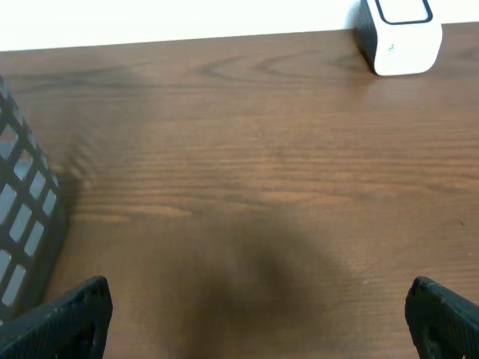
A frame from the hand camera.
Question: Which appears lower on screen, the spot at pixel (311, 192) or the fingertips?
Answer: the fingertips

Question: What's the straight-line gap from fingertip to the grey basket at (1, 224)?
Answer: approx. 202 mm

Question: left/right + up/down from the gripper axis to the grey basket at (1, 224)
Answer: left 167 mm / down 47 mm

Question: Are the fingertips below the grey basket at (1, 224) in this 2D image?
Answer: yes

